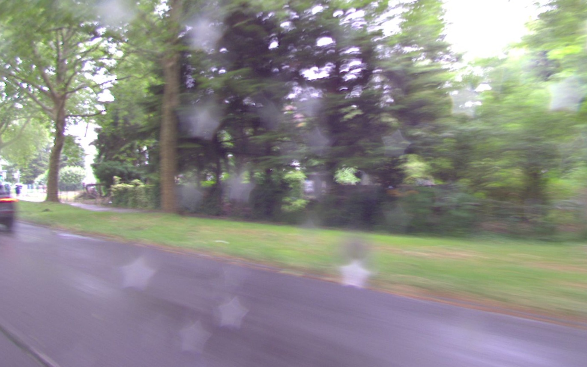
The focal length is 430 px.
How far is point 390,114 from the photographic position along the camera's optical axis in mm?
17535

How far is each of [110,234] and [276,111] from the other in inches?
482

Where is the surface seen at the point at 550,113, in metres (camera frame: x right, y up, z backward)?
(8.86, 2.35, -14.28)

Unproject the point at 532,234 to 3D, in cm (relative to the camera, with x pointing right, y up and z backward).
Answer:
(709, -146, -1238)

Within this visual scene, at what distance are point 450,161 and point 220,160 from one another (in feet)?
36.8

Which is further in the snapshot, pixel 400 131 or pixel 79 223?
pixel 400 131

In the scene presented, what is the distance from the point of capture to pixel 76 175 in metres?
70.1

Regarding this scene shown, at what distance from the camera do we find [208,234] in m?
10.1

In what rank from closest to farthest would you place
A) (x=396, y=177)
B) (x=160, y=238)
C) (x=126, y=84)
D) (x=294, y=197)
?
(x=160, y=238)
(x=396, y=177)
(x=294, y=197)
(x=126, y=84)

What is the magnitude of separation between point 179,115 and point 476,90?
39.2 ft

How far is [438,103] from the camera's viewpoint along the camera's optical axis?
15.6 meters

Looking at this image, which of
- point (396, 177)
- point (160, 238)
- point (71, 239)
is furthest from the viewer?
point (396, 177)

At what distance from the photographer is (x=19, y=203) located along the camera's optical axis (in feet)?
44.6

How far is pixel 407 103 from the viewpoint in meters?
16.8

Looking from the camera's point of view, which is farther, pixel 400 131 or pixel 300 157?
pixel 400 131

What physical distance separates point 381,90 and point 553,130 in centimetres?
657

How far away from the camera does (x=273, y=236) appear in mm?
9547

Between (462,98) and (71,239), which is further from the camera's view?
(462,98)

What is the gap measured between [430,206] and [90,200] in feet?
111

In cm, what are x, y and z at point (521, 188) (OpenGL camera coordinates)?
(1022, -20, -1870)

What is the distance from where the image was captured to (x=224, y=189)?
2399cm

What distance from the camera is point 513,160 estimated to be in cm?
1689

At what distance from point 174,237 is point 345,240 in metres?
4.12
